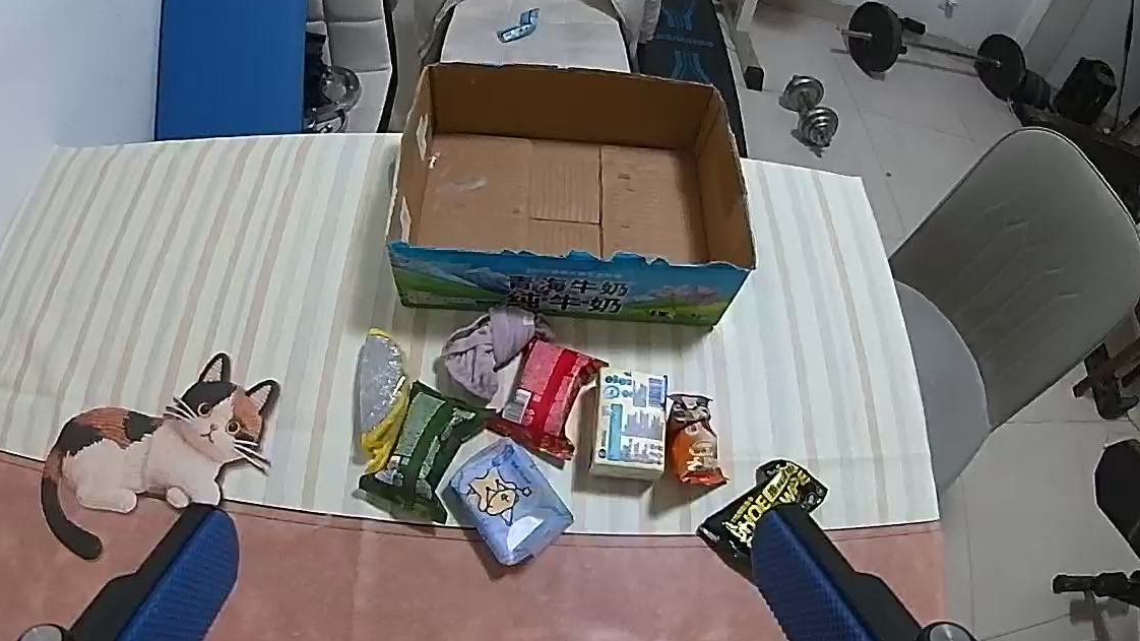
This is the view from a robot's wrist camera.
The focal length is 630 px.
I need the width of the white-blue pack at (629,425). Tell me briefly. Answer: Roughly 6.2 cm.
Which is at a greater distance from the camera, the open cardboard box at (571,189) or the green pack at (419,453)? Tell me briefly. Answer: Probably the open cardboard box.
How far off is the red pack at (546,397) from the cat-print cloth at (287,265)? Tell me briefly. Answer: Just about 30.3 cm.
Is the grey chair at (1008,285) or the red pack at (546,397) the nearer one? Tell me briefly. Answer: the red pack
